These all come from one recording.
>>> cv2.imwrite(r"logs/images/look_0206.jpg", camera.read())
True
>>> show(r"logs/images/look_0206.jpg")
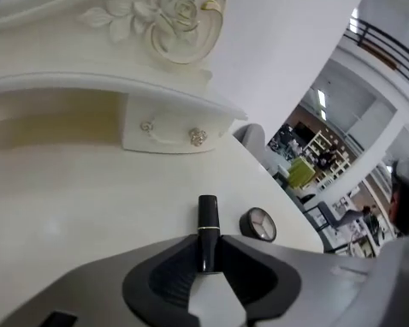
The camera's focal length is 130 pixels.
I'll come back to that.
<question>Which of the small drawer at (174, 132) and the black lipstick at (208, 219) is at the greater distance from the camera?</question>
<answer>small drawer</answer>
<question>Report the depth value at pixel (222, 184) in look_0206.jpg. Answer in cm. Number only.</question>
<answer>18.7</answer>
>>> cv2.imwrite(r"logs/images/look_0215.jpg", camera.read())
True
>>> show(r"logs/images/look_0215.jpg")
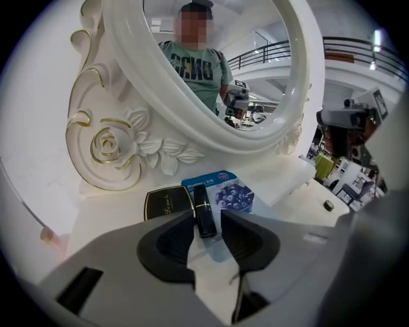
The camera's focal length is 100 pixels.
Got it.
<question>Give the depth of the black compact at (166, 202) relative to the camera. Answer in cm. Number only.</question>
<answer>12.8</answer>
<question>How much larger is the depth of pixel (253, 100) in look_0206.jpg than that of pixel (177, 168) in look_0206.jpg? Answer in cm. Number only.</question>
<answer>25.6</answer>
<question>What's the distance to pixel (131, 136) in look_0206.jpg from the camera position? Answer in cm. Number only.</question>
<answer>13.8</answer>
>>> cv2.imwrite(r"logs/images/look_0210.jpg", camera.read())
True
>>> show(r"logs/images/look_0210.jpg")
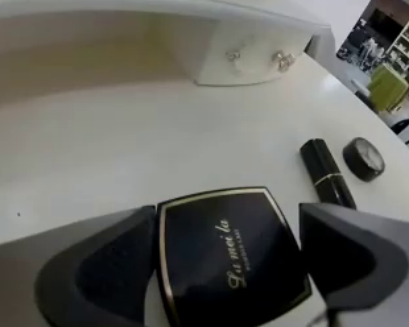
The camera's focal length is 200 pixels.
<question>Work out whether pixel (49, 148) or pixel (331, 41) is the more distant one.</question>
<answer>pixel (331, 41)</answer>
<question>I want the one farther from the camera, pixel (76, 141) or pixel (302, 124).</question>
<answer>pixel (302, 124)</answer>
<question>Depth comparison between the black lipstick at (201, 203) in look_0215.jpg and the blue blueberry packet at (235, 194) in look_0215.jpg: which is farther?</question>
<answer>blue blueberry packet</answer>
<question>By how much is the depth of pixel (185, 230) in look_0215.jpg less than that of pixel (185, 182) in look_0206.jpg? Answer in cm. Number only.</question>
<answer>8.0</answer>
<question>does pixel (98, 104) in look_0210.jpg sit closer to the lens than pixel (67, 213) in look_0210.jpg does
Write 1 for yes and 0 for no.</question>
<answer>0</answer>
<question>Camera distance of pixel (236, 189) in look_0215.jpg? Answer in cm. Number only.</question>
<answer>17.4</answer>
